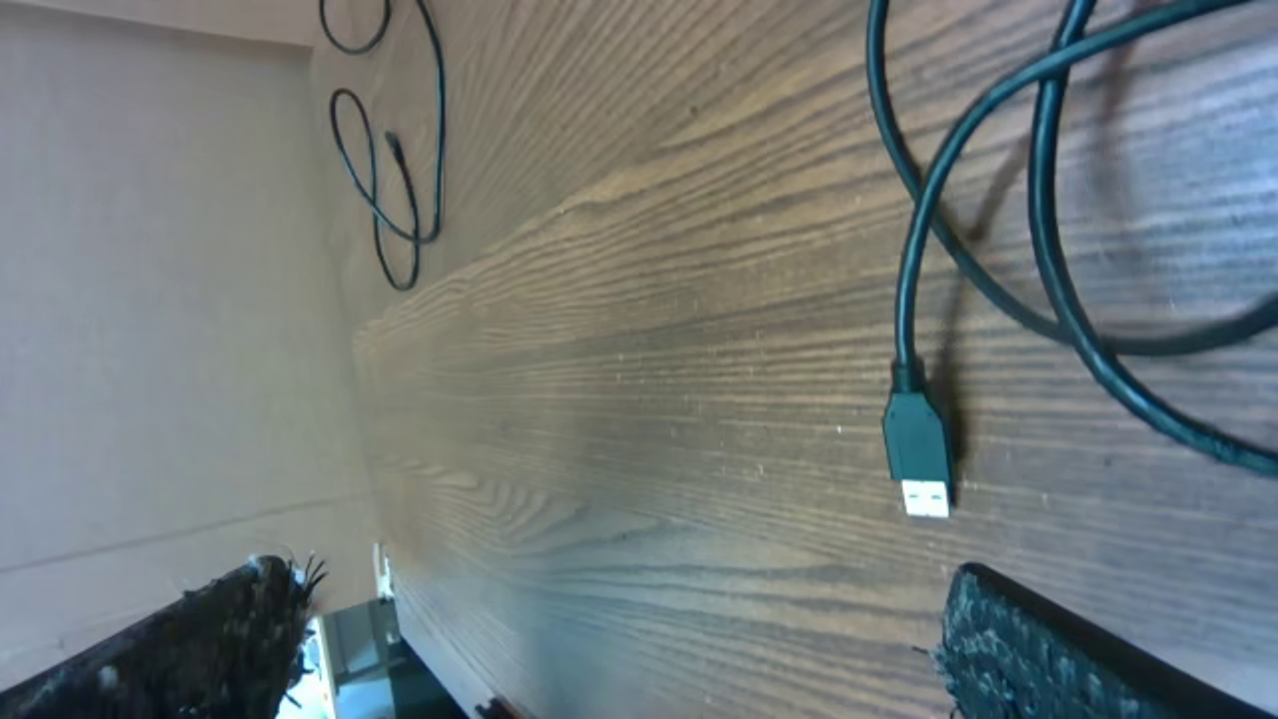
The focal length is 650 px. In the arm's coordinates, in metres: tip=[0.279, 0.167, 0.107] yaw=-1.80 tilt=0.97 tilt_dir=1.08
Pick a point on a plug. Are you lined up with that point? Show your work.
Plug: at (917, 450)
Spot straight below the gripper: (1022, 436)
Offset right in the picture ≈ -0.020 m
Offset up in the picture ≈ -0.007 m
Picture right, in the arm's axes = (cos(yaw), sin(yaw)) = (cos(-1.80), sin(-1.80)) = (-0.227, -0.974)
Picture up, in the arm's axes = (-sin(yaw), cos(yaw)) = (0.974, -0.227)
Move = offset right · picture right + offset up · picture up = -0.020 · (-0.227, -0.974) + (-0.007) · (0.974, -0.227) = (-0.002, 0.021) m
Goal = tip + move = (0.279, 0.167) + (-0.002, 0.021) = (0.277, 0.188) m
Distance to move = √((-0.002)² + 0.021²) = 0.021 m
Lined up (within 0.02 m)? 0.021 ≥ 0.02, so no
